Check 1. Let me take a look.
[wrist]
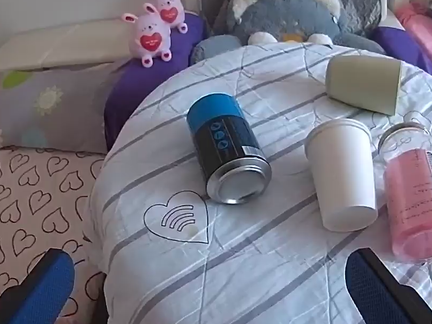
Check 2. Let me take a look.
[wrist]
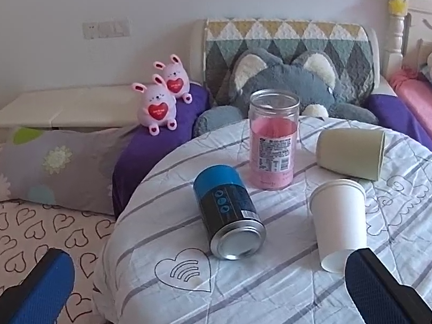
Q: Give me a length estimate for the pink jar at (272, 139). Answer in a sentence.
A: The maximum extent of the pink jar at (272, 139) is roughly 14.6 cm.
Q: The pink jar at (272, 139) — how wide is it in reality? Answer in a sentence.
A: For the pink jar at (272, 139), the width is 6.5 cm.
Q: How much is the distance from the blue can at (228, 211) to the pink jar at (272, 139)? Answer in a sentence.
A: A straight line from the blue can at (228, 211) to the pink jar at (272, 139) would be 12.9 cm long.
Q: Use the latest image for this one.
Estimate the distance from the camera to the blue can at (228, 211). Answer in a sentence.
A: The distance between the lens and the blue can at (228, 211) is 36.2 cm.
